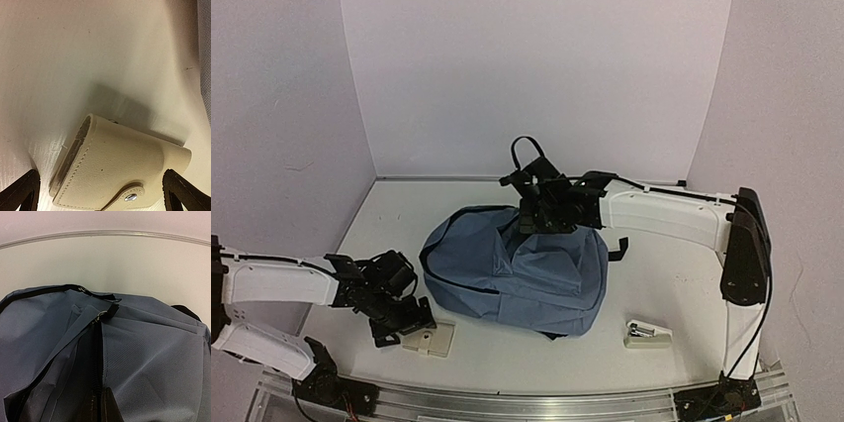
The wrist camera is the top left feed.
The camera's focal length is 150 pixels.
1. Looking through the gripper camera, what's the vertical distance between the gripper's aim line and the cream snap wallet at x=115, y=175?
up 0.006 m
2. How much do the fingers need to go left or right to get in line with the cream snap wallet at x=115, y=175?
right 0.008 m
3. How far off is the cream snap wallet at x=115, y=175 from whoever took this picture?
about 0.089 m
